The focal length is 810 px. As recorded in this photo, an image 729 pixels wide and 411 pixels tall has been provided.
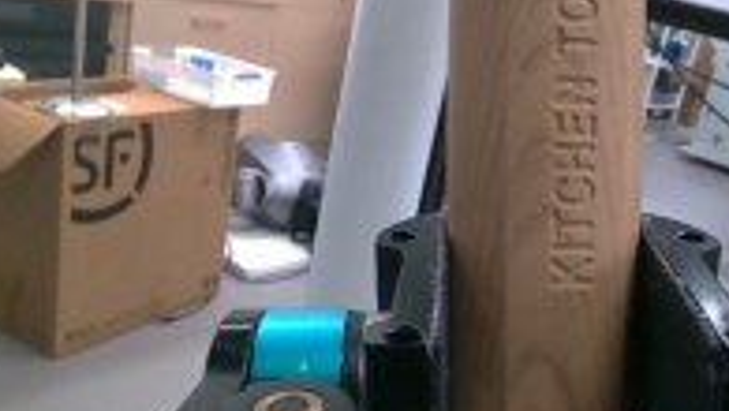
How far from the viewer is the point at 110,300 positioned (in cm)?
191.1

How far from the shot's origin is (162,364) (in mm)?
1880

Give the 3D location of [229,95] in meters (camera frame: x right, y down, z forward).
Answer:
(-0.312, -0.260, 2.006)

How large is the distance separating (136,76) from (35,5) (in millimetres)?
654

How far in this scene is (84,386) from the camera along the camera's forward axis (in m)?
1.748

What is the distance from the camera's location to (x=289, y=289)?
2356 millimetres

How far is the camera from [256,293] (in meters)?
2.302

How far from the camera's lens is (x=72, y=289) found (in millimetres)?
1804

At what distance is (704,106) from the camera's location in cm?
496.0

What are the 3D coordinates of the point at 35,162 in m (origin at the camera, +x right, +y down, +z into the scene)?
(-0.650, -0.083, 1.722)

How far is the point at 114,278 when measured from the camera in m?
1.894

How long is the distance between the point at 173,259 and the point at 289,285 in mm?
427

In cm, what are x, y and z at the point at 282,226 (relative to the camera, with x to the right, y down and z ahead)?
(-25.1, 6.9, 262.4)

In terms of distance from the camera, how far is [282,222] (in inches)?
102.93
